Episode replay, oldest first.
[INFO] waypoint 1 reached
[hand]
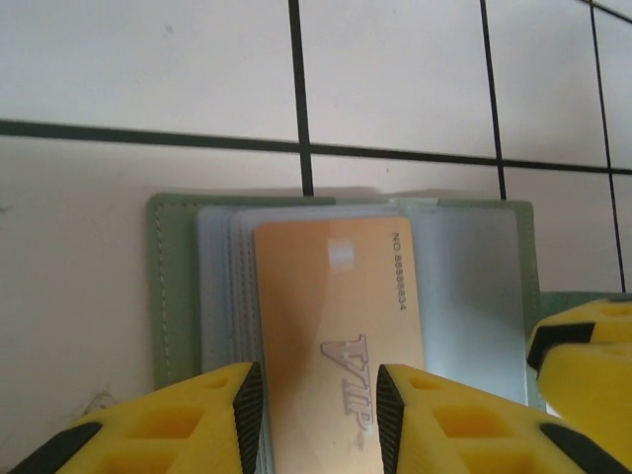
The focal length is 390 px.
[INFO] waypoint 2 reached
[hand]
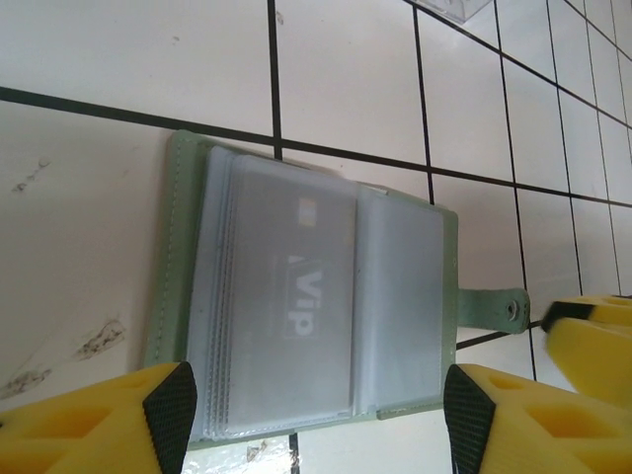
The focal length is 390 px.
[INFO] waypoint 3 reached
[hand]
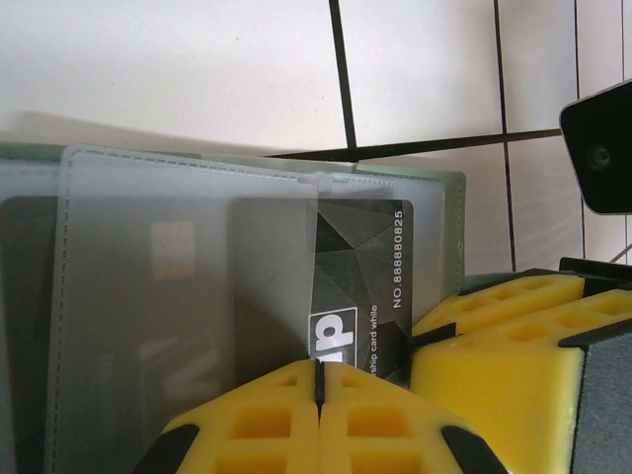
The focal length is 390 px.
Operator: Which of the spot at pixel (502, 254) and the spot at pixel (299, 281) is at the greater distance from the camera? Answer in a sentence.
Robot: The spot at pixel (502, 254) is the more distant one.
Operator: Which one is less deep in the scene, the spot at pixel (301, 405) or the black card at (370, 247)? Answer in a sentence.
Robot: The closer one is the spot at pixel (301, 405).
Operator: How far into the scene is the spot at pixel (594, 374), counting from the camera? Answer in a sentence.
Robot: Its depth is about 3 in.
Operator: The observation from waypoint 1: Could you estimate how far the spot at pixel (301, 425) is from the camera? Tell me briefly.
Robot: Around 4 in.
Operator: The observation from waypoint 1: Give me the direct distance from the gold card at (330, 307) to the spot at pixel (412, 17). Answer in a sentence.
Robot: They're about 5 in apart.
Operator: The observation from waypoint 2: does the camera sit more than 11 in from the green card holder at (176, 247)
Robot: No.
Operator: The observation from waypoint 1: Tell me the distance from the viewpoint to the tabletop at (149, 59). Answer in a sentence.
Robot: I'd estimate 4 in.
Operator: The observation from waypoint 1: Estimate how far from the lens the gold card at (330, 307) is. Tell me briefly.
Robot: About 4 in.
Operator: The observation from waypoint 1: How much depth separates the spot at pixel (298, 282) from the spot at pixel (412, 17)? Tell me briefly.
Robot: Roughly 2 in.
